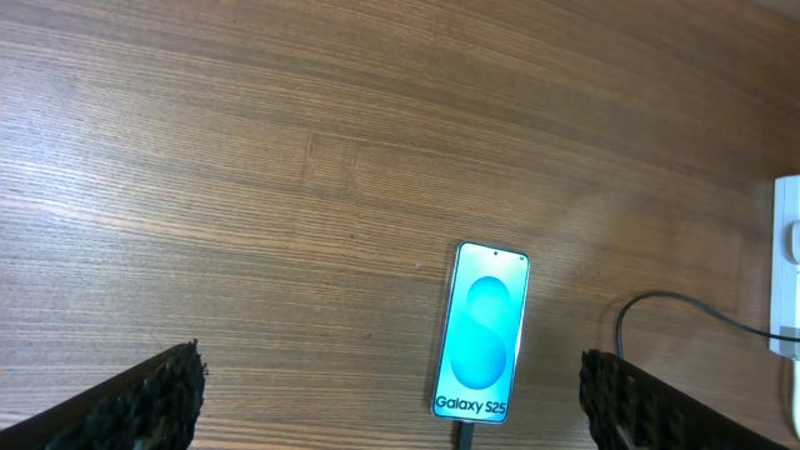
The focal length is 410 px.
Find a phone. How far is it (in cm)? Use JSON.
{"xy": [481, 336], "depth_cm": 34.3}
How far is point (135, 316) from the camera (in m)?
0.278
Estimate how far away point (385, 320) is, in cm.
32.8
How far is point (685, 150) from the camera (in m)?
0.442
